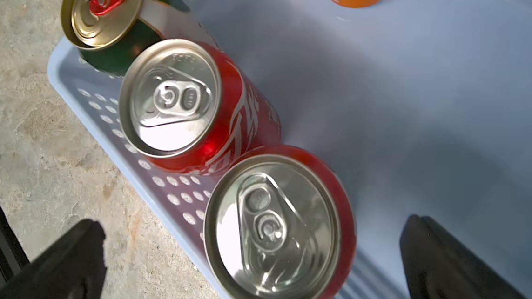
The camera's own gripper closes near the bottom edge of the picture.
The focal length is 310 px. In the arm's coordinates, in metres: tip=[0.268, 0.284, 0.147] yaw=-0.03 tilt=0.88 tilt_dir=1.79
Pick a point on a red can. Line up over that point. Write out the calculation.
Red can: pixel (278, 233)
Where the gripper would land: (269, 273)
Gap right in the image ≈ 0.004 m
Gap up in the image ≈ 0.013 m
Image right, in the arm's axes = (cos(yaw), sin(yaw)) = (cos(-0.03), sin(-0.03)) = (1.000, -0.030)
Image up, in the arm's axes = (-sin(yaw), cos(yaw)) = (0.030, 1.000)
Move = gap right · image right + gap up · image up = 0.004 · (1.000, -0.030) + 0.013 · (0.030, 1.000) = (0.004, 0.013) m
Target = tip + move = (0.268, 0.284) + (0.004, 0.013) = (0.272, 0.297) m
Length of the move = √(0.004² + 0.013²) = 0.014 m
Already lined up (within 0.02 m)? 0.014 < 0.02, so yes
